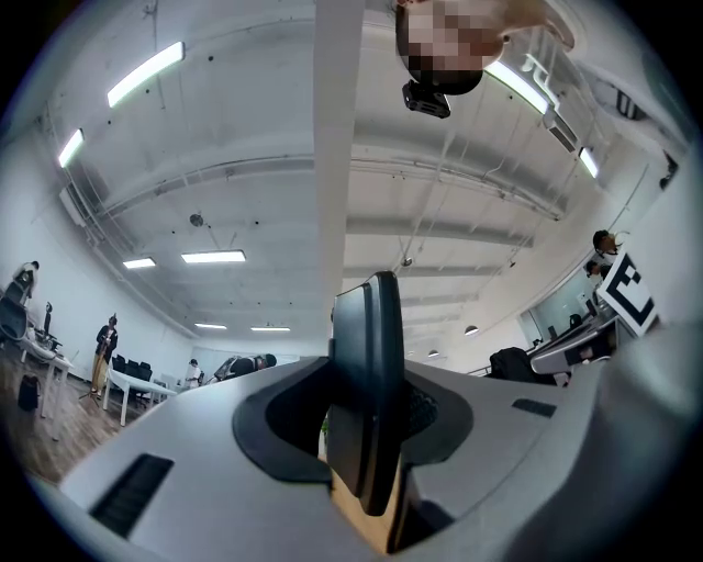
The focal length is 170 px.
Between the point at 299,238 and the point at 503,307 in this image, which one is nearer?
the point at 299,238

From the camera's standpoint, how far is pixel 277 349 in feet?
18.805

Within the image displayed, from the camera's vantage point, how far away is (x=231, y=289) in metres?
4.316

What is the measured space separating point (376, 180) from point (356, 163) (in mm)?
544

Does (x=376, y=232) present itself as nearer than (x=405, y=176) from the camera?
No

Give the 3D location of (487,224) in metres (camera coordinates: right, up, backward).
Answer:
(3.189, 1.279, -3.132)

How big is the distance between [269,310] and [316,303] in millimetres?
1744

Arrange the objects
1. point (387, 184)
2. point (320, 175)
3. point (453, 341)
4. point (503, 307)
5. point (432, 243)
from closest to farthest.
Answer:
point (320, 175) < point (387, 184) < point (432, 243) < point (503, 307) < point (453, 341)

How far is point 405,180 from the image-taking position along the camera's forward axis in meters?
2.321

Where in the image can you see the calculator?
(371, 361)

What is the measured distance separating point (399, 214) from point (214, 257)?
3216 millimetres

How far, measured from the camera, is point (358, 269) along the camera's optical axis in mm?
4257

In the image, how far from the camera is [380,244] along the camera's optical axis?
355.5cm

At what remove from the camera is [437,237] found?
10.337 ft

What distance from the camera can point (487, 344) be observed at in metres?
5.367

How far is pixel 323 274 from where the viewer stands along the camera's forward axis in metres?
1.650

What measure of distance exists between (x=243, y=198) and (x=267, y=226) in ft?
2.245

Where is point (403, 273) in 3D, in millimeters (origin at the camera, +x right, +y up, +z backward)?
(1443, 146, -4355)
